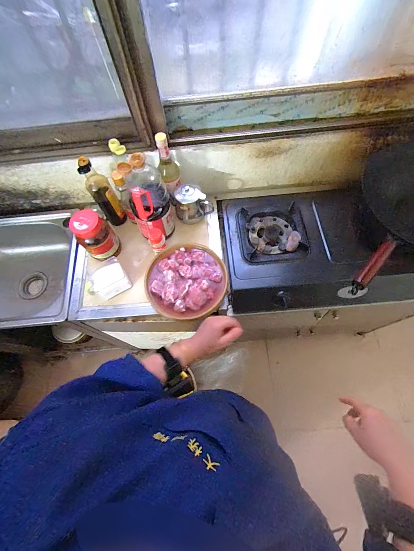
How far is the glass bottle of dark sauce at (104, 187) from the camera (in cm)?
76.3
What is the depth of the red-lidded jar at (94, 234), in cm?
75.2
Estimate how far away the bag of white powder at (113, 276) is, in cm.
74.6
